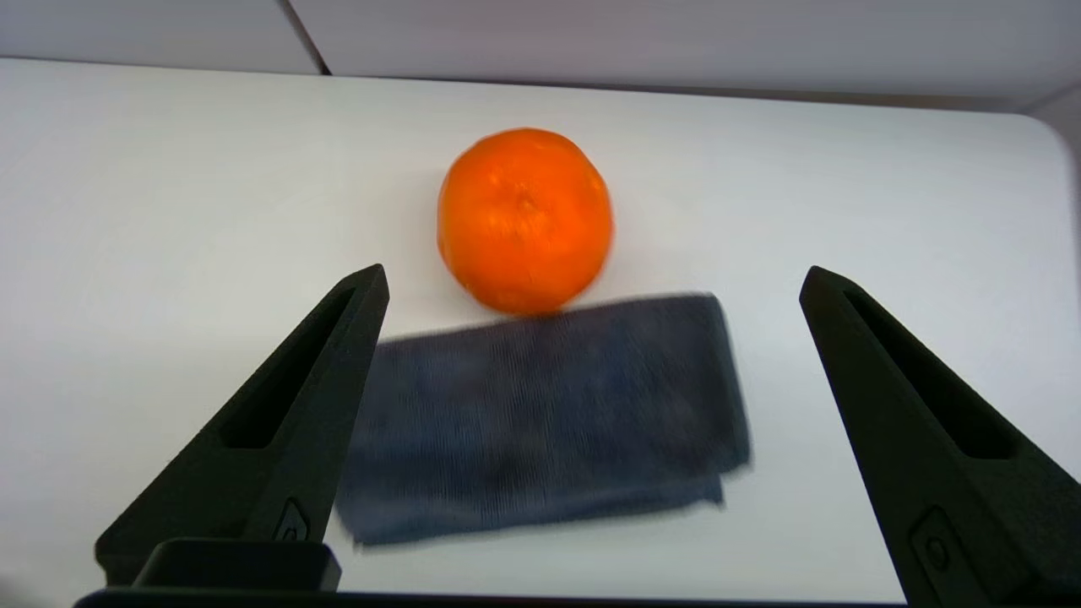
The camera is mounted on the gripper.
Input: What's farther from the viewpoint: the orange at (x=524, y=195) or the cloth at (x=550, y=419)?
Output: cloth
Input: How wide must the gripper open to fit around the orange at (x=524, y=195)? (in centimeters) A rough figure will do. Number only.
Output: 7
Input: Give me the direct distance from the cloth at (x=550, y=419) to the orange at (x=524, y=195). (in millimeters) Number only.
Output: 100
